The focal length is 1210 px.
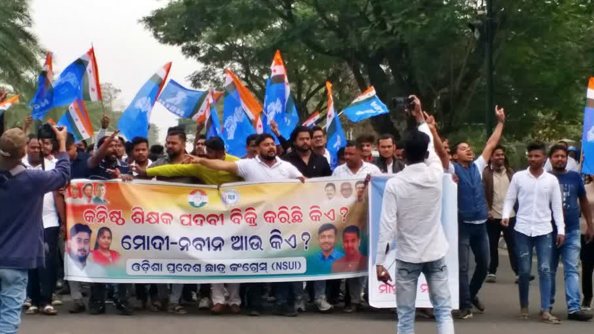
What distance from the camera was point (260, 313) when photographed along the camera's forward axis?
487 inches

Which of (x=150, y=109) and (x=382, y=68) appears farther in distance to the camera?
(x=382, y=68)

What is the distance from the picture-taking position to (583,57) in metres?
30.3

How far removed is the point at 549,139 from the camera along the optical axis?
148 feet

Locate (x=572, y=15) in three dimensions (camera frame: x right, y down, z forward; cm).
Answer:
(684, -377, 3037)

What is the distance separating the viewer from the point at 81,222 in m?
12.6

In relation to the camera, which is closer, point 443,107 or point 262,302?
point 262,302

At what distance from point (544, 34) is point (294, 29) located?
621 centimetres

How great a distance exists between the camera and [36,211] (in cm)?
828

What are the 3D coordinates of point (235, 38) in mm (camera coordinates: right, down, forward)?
(-2124, -4425, 41587)

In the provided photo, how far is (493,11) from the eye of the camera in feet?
94.0

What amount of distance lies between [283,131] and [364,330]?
6020 mm

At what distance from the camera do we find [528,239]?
12.0 meters

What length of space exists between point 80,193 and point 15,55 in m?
23.9

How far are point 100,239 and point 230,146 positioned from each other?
449 centimetres

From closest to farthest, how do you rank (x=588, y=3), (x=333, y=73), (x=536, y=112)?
(x=588, y=3)
(x=536, y=112)
(x=333, y=73)

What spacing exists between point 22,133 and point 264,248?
15.7ft

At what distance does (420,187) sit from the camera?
26.8ft

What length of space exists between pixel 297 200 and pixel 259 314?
4.06 feet

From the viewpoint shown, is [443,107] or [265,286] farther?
[443,107]

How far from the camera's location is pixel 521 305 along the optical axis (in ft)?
40.1

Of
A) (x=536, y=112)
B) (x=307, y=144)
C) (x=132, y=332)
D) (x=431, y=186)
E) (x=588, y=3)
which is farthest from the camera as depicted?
(x=536, y=112)

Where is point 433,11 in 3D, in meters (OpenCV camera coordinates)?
(3.13, -3.58, 27.99)
